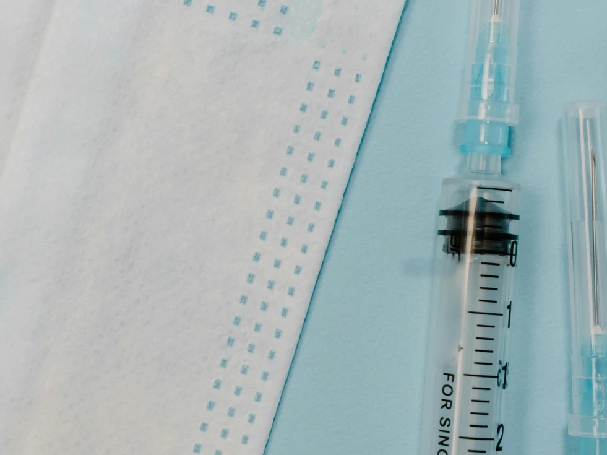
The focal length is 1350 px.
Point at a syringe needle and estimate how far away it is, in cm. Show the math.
Position in the image: (593, 226)
Opposite edges: (586, 121), (596, 329)
Size in the image = √((596 - 586)² + (329 - 121)²) = 208 px
Real size ≈ 2.8 cm
Depth = focal length · real size / size in the image = 1350 · 2.8 / 208 = 18.2 cm
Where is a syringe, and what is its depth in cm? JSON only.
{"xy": [462, 394], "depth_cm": 18.2}
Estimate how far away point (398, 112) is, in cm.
19.0
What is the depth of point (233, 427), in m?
0.183
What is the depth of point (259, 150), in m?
0.184
